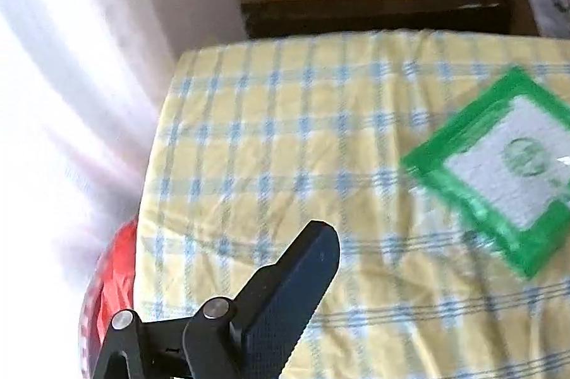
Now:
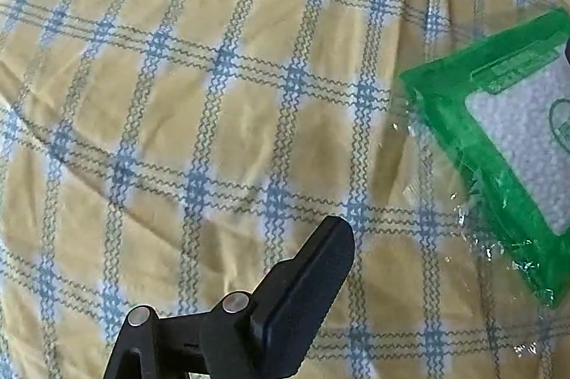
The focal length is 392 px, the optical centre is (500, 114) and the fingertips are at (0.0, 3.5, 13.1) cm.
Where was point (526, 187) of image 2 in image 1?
[493, 206]
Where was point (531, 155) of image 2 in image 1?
[495, 184]
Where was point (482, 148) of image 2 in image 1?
[457, 189]
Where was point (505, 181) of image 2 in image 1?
[478, 205]
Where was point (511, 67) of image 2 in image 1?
[475, 129]
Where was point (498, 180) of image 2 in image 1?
[472, 206]
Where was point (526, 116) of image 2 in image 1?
[487, 160]
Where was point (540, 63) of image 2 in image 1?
[497, 118]
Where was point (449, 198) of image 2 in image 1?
[446, 223]
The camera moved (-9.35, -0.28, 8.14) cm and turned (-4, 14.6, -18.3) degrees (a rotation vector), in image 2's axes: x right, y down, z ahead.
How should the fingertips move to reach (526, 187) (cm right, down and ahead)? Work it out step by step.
Same point in image 1: (493, 206)
Lens distortion: small
Corrected for the turn = (493, 206) rotated by (4, -14.6, 18.3) degrees = (367, 158)
Disparity in x = 367 - 526 = -159 px
Pixels from centre = 367 - 500 = -133 px
Depth = (focal length · move right - pixels from centre · move ahead) / disparity = (392 · (-9.35) - (-133) · 8.14) / (-159) = (-3665.2 - (-1082.62)) / (-159) = -2582.58 / (-159) = 16.2 cm
Right of the camera = (x - centre x) · depth / focal length = (526 - 500) · 16.2 / 392 = 1.1 cm
Down from the camera = (y - centre y) · depth / focal length = (187 - 114) · 16.2 / 392 = 3.0 cm
From the fingertips = (right, down, depth) - fingertips = (1.1, 3.0, 16.2) - (0.0, 3.5, 13.1) = (1.1, -0.5, 3.1) cm
Between the fingers? no
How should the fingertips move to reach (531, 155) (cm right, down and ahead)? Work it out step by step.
Same point in image 1: (495, 184)
Lens distortion: small
Corrected for the turn = (495, 184) rotated by (4, -14.6, 18.3) degrees = (376, 137)
Disparity in x = 376 - 531 = -155 px
Pixels from centre = 376 - 500 = -124 px
Depth = (focal length · move right - pixels from centre · move ahead) / disparity = (392 · (-9.35) - (-124) · 8.14) / (-155) = (-3665.2 - (-1009.36)) / (-155) = -2655.84 / (-155) = 17.1 cm
Right of the camera = (x - centre x) · depth / focal length = (531 - 500) · 17.1 / 392 = 1.4 cm
Down from the camera = (y - centre y) · depth / focal length = (155 - 114) · 17.1 / 392 = 1.8 cm
From the fingertips = (right, down, depth) - fingertips = (1.4, 1.8, 17.1) - (0.0, 3.5, 13.1) = (1.4, -1.7, 4.0) cm
Between the fingers? no
